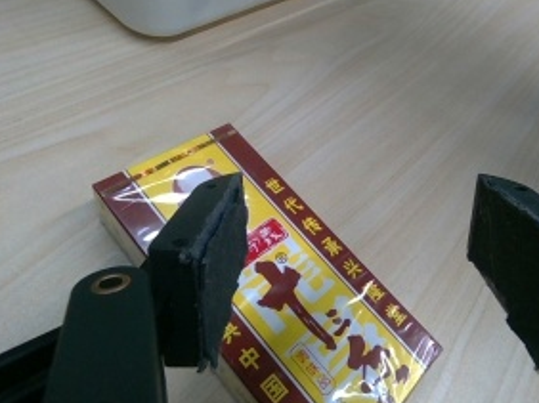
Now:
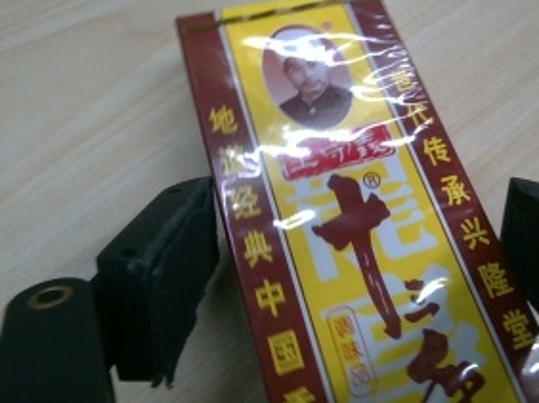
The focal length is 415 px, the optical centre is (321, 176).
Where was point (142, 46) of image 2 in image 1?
[118, 159]
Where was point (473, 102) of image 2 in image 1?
[359, 194]
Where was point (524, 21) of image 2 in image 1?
[387, 140]
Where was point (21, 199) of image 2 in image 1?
[26, 282]
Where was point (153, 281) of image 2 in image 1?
on the gripper
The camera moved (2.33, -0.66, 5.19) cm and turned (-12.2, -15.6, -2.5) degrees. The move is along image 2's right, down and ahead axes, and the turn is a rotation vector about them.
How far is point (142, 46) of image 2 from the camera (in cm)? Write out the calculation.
Same point in image 1: (118, 159)
Lens distortion: small
With the camera's turn undone = (118, 159) rotated by (12.2, 15.6, 2.5) degrees = (243, 67)
Parallax in x = 243 - 142 = 101 px
Pixels from centre = 243 - 321 = -78 px
Depth = (focal length * move right - pixels from centre * move ahead) / parallax = (415 * 2.33 - (-78) * 5.19) / 101 = (966.95 - (-404.82)) / 101 = 1371.77 / 101 = 13.6 cm
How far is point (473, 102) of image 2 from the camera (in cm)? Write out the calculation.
Same point in image 1: (359, 194)
Lens distortion: small
With the camera's turn undone = (359, 194) rotated by (12.2, 15.6, 2.5) degrees = (482, 107)
Parallax in x = 482 - 473 = 9 px, too small to triangulate
Depth ~ 13.8 cm
